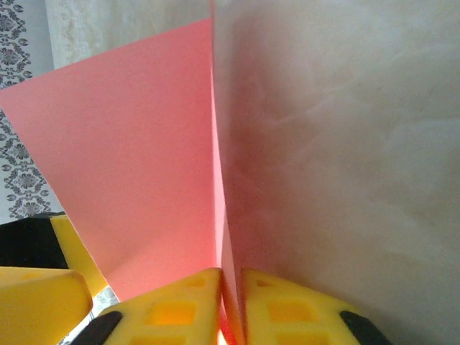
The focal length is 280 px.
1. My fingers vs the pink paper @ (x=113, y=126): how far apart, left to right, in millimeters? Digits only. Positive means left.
50
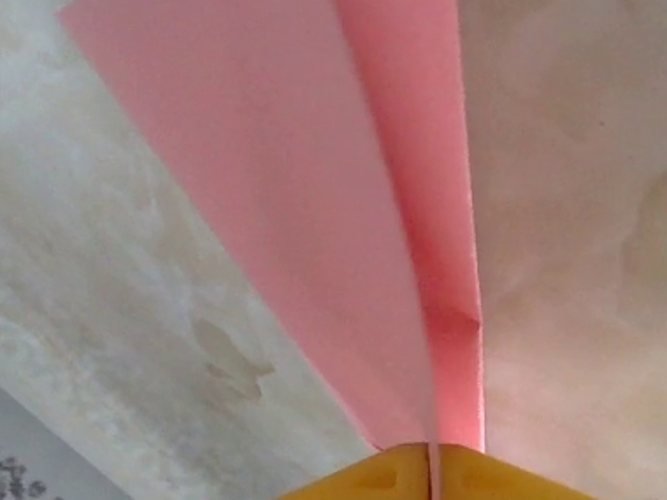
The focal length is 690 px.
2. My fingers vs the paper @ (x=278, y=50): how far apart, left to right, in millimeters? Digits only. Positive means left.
19
